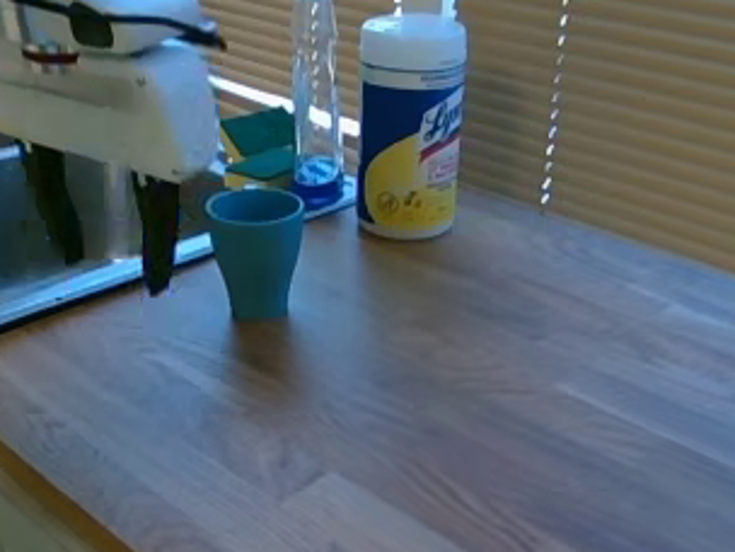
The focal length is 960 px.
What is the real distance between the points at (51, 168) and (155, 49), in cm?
15.3
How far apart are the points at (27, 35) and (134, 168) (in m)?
0.098
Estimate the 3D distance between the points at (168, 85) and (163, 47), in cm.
2.6
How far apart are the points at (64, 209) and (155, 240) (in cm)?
9.5
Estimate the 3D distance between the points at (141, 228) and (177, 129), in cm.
9.6
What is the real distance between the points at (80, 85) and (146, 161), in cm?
6.3
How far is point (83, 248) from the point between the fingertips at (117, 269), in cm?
4.1
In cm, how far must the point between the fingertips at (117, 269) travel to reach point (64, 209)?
5.6
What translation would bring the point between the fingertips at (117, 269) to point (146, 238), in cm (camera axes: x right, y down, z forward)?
3.2, -1.5, -5.5
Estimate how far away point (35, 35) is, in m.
0.553
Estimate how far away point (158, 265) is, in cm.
64.7
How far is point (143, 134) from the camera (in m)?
0.574
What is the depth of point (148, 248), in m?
0.636
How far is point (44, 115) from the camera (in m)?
0.620
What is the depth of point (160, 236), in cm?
63.5
